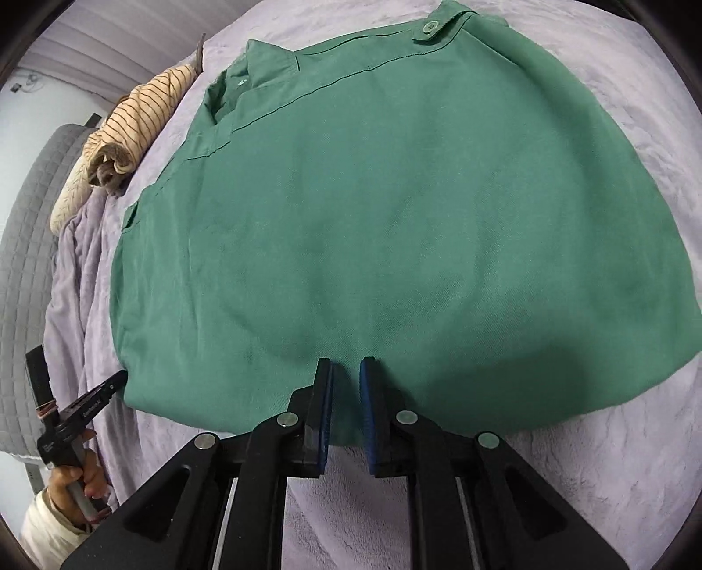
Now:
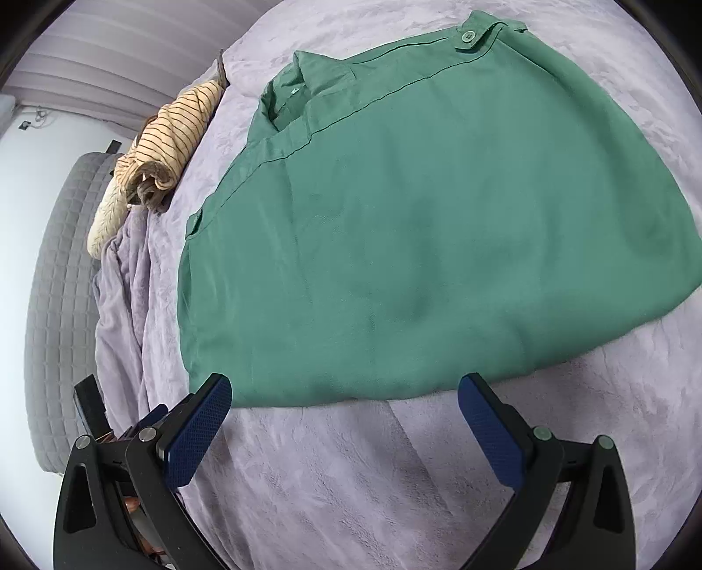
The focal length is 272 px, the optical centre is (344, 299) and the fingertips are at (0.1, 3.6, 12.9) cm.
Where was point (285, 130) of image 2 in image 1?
[217, 125]
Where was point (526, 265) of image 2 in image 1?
[438, 314]
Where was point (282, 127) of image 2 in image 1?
[218, 121]
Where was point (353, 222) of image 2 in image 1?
[243, 239]
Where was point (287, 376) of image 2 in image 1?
[174, 393]
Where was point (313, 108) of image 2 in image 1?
[243, 102]
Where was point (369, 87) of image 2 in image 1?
[304, 80]
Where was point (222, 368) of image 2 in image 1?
[133, 371]
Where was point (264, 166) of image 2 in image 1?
[187, 163]
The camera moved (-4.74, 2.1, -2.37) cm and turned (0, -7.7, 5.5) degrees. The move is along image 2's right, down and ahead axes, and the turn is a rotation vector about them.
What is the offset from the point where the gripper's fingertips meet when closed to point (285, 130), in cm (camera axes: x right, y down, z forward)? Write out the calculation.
In image 1: (217, 125)
Lens distortion: too large to triangulate
Estimated depth ≈ 24.9 cm
Right of the camera ≈ -6.4 cm
Down from the camera ≈ -18.5 cm
Offset = (right, down, depth) − fingertips = (-6.4, -18.5, 24.9) − (0.1, 3.6, 12.9) = (-6.5, -22.1, 12.0) cm
Between the fingers? no
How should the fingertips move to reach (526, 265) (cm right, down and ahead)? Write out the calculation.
In image 1: (438, 314)
Lens distortion: too large to triangulate
Estimated depth ≈ 11.9 cm
Right of the camera ≈ 9.6 cm
Down from the camera ≈ -1.8 cm
Offset = (right, down, depth) − fingertips = (9.6, -1.8, 11.9) − (0.1, 3.6, 12.9) = (9.5, -5.4, -1.0) cm
Between the fingers? no
